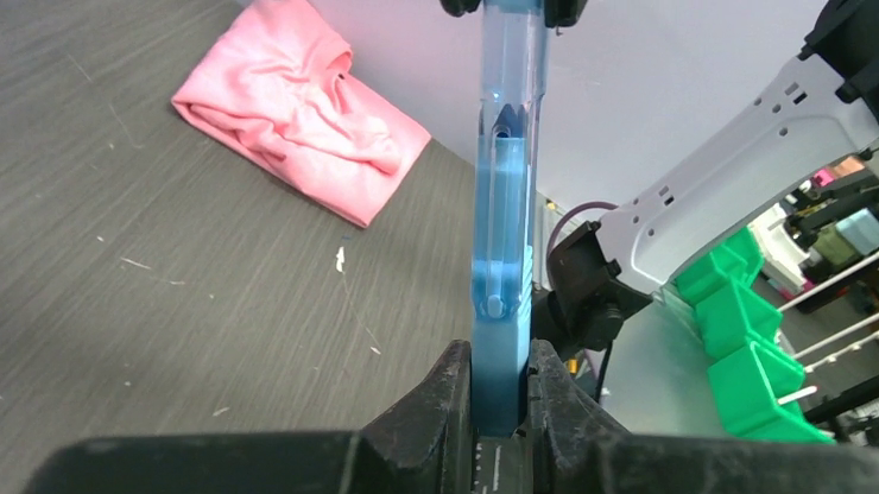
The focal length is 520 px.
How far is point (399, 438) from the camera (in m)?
0.08
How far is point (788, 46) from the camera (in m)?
0.60
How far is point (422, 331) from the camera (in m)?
0.45
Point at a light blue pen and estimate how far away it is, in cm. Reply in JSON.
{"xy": [516, 35], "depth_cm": 9.4}
